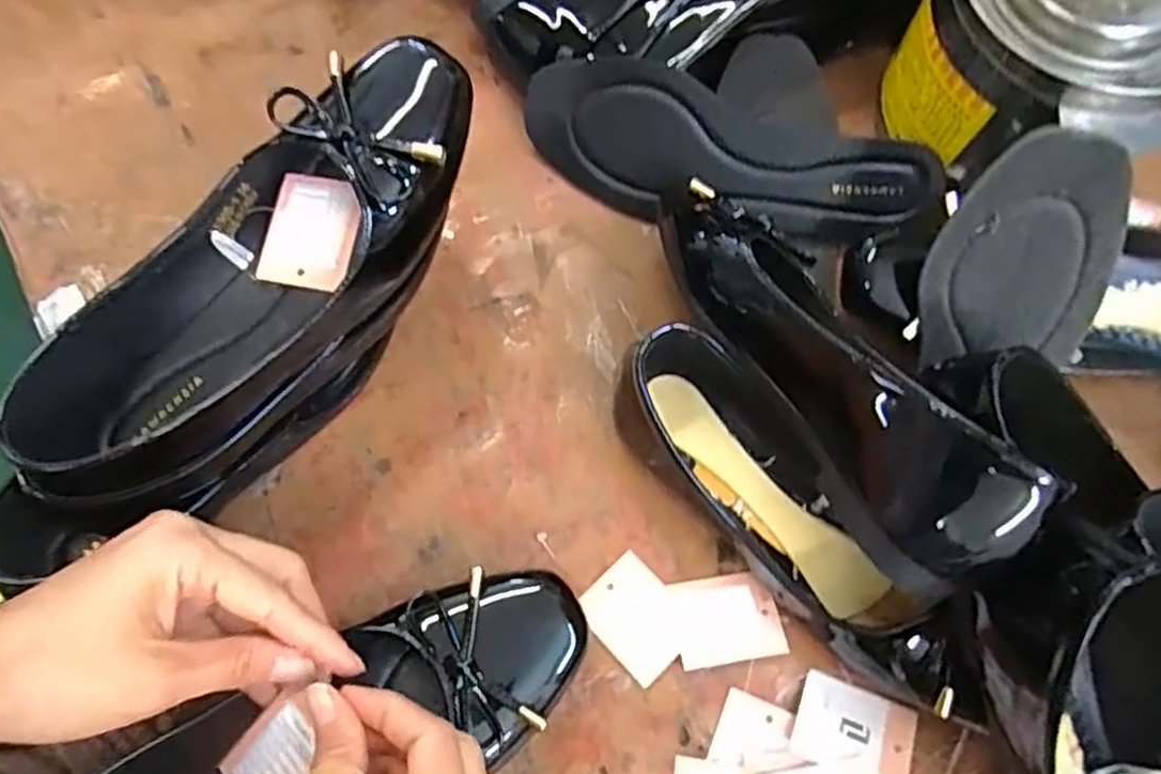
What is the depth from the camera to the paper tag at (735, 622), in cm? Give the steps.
Edge pixels: (677, 628), (777, 609)
Real span across the line of sight ≈ 4.8 cm
Span in pixels = √((777 − 677)² + (628 − 609)²) = 102 px
Focal length ≈ 770 px
Distance from the camera = focal length × real span ÷ span in pixels = 770 × 4.8 ÷ 102 = 36.2 cm
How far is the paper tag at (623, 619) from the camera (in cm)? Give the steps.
Edge pixels: (600, 576), (675, 659)
Real span across the line of sight ≈ 5.3 cm
Span in pixels = √((675 − 600)² + (659 − 576)²) = 112 px
Distance from the camera = focal length × real span ÷ span in pixels = 770 × 5.3 ÷ 112 = 36.4 cm
